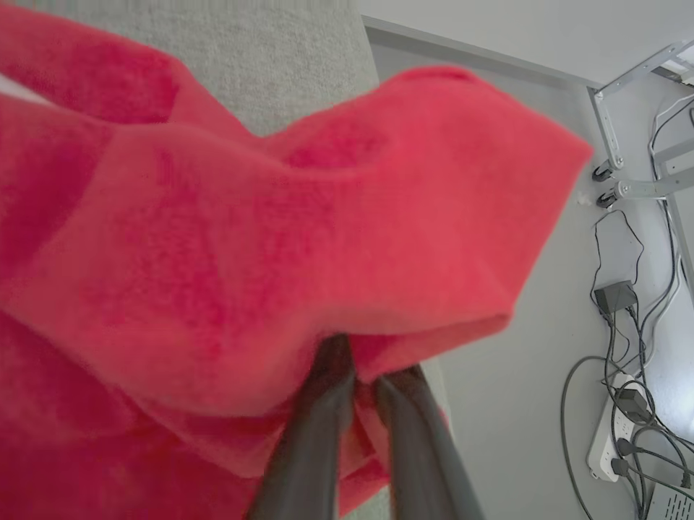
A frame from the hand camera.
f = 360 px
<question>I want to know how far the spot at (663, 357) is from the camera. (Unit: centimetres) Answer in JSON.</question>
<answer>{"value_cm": 78.6}</answer>
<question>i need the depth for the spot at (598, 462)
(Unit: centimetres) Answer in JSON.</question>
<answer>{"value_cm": 65.6}</answer>
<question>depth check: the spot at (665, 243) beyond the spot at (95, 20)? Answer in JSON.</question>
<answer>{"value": true}</answer>
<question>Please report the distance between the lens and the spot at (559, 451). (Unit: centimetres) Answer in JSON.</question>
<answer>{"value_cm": 63.4}</answer>
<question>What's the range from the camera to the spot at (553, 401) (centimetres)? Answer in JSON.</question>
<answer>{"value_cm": 65.1}</answer>
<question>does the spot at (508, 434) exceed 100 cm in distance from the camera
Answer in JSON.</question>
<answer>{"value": false}</answer>
